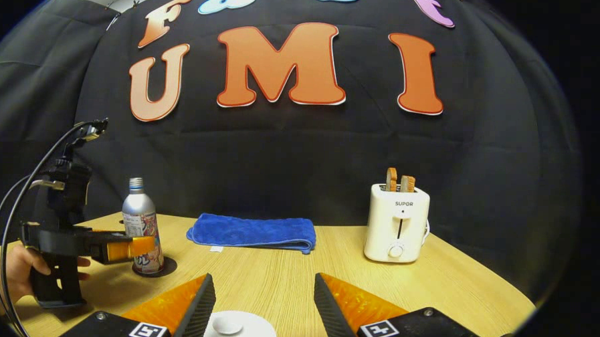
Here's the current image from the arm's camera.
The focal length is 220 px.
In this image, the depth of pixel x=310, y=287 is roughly 12 inches.
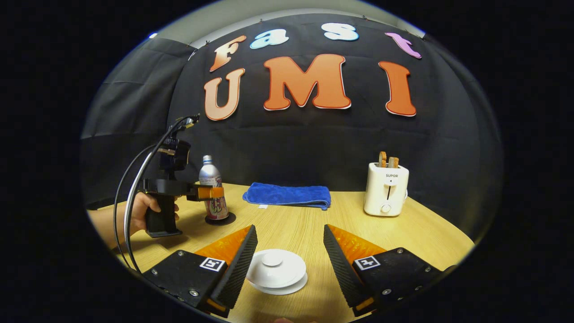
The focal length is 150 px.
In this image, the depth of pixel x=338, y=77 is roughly 18 inches.
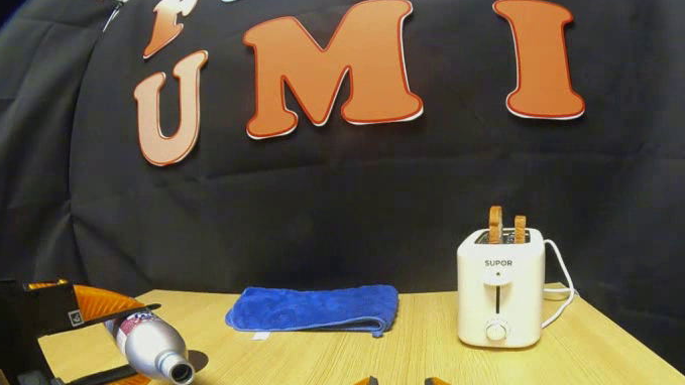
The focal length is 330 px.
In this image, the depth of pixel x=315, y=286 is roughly 27 inches.
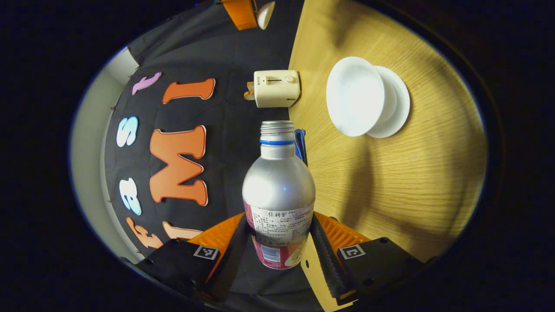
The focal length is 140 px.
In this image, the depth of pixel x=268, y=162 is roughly 4 inches.
